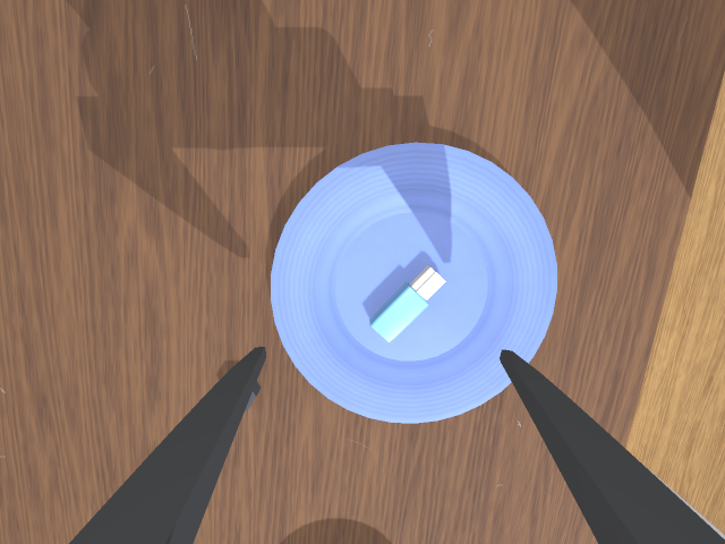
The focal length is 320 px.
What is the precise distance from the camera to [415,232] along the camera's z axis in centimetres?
17.9

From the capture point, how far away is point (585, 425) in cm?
10.4

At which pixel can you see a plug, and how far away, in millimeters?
(406, 304), 173 millimeters

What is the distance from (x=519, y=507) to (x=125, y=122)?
0.33 m

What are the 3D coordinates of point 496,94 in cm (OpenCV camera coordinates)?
(7.1, -9.4, 17.1)

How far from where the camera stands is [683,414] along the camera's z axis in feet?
4.12

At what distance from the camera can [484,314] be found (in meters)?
0.19

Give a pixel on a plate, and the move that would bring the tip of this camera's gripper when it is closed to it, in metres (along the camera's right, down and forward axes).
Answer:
(389,247), offset (0.006, -0.050, 0.036)

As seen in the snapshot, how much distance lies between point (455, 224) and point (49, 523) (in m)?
0.32

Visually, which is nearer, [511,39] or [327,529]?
[511,39]

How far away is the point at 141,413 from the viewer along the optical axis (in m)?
0.20

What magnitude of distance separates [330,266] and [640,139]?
18.4 centimetres

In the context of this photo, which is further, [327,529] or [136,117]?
[327,529]

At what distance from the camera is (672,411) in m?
1.25

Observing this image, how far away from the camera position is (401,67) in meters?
0.17

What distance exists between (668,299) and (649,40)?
1.41 m

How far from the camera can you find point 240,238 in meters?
0.18

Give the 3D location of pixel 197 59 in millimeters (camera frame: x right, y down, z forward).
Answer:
(-84, -108, 164)

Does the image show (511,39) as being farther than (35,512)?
No
